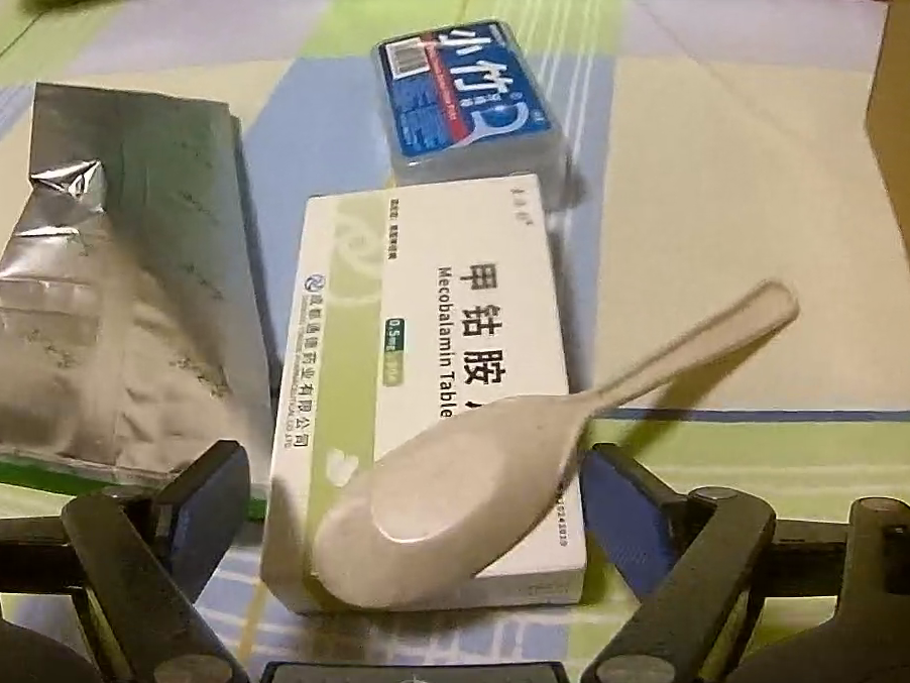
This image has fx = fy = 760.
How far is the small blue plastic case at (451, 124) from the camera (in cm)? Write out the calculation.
Real span ~ 5.1 cm
Endpoints: (390, 134), (547, 110)
Span in pixels = sqrt((547 - 390)**2 + (134 - 110)**2) = 159 px
Distance = focal length * real span / span in pixels = 760 * 5.1 / 159 = 24.4 cm
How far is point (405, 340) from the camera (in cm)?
19.1
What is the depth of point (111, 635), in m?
0.06
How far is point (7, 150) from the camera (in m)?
0.33
